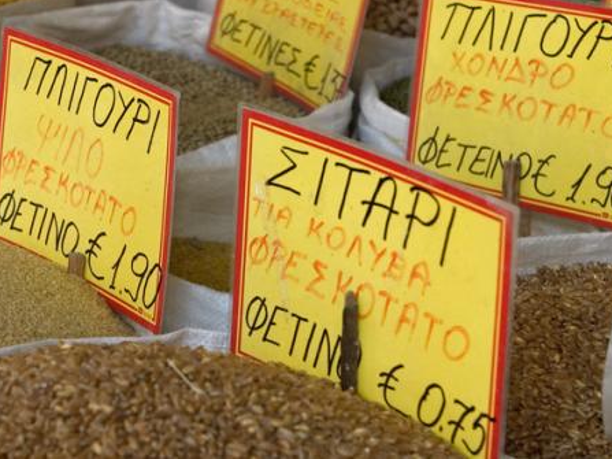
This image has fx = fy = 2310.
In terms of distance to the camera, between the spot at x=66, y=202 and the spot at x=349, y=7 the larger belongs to the spot at x=349, y=7.
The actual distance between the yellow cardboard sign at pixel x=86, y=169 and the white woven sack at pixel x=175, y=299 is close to 0.12 m.
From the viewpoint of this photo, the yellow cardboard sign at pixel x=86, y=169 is 1.78 m away.
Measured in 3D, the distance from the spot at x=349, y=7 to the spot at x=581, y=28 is 0.36 m.
